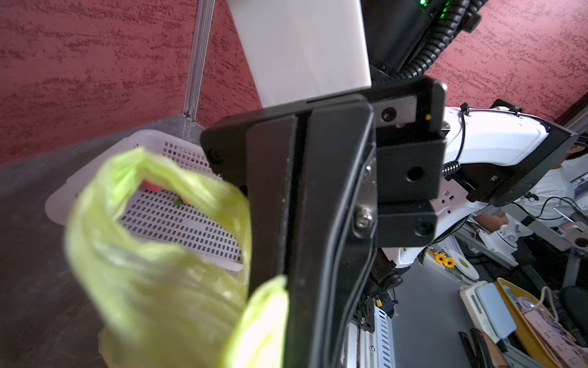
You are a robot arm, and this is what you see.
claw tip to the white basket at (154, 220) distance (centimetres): 44.9
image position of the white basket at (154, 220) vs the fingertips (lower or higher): higher
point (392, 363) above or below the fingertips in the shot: below
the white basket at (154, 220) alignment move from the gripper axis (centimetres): left by 29.0; down by 17.6
